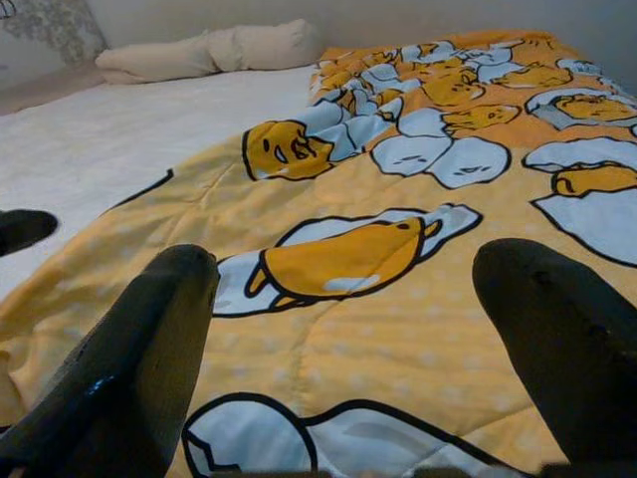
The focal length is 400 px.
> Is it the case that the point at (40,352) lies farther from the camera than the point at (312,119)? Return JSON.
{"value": false}
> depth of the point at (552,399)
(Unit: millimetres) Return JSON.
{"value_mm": 78}
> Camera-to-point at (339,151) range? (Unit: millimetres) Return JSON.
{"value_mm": 574}
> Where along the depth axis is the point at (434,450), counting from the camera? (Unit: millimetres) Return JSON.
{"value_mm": 243}
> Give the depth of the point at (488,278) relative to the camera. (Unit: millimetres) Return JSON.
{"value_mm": 97}
